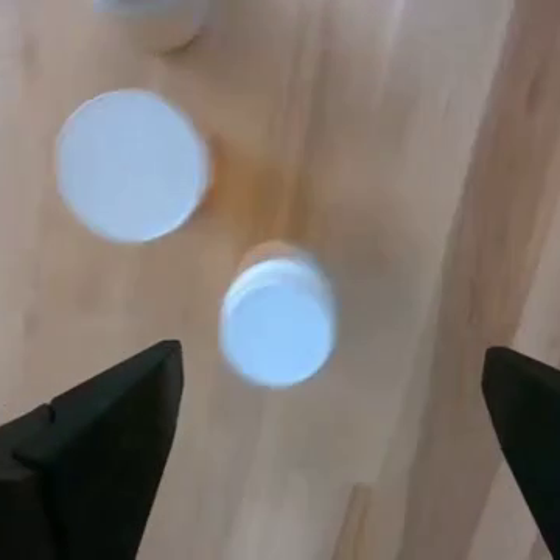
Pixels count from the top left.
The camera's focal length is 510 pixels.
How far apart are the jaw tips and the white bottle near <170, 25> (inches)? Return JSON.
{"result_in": 5}
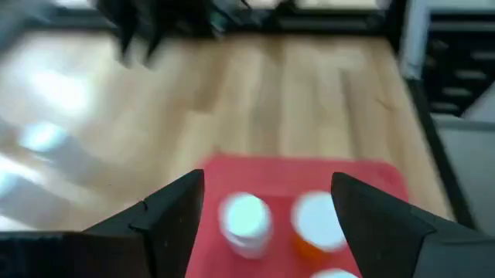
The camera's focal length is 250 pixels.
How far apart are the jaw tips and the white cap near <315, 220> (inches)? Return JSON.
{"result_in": 4}
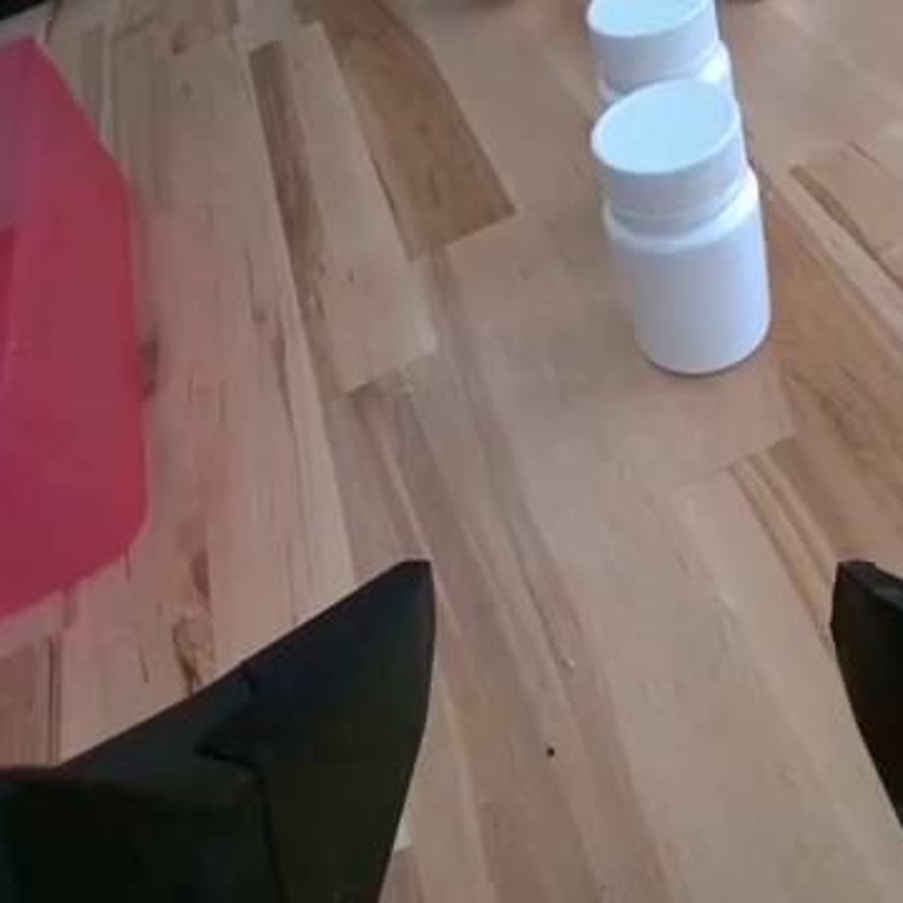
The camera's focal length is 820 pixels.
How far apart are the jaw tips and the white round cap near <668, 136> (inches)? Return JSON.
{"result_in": 5}
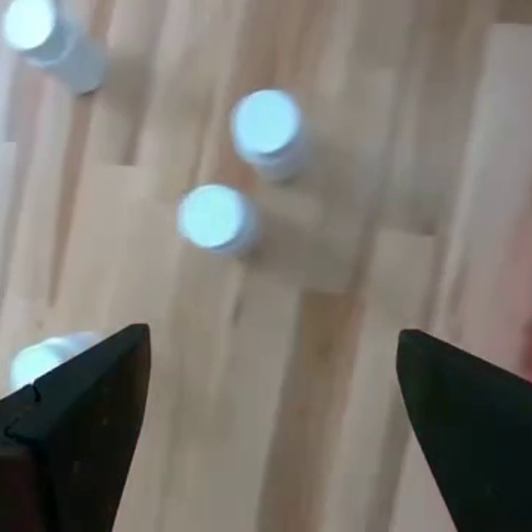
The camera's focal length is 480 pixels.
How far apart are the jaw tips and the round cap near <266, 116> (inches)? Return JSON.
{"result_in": 7}
